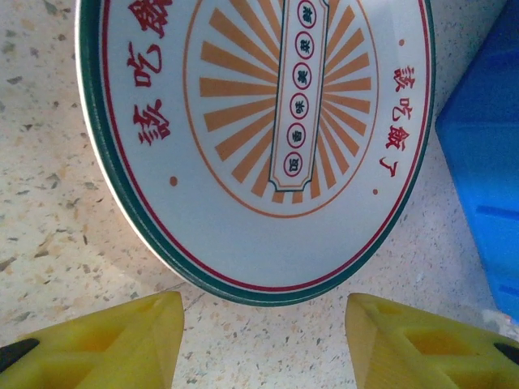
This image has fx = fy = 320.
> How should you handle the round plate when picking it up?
Grip it gently by the rim and keep it steady so it doesn't slip or chip.
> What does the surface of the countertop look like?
Pale with scattered speckles
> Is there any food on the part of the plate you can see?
No, the visible part of the plate is empty.
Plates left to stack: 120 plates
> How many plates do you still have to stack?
120 plates
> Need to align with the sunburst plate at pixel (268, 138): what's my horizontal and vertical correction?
Jog 0.1 in to the right and 1.3 in up.
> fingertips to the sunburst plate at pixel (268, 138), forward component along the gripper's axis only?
It's 2.3 in.
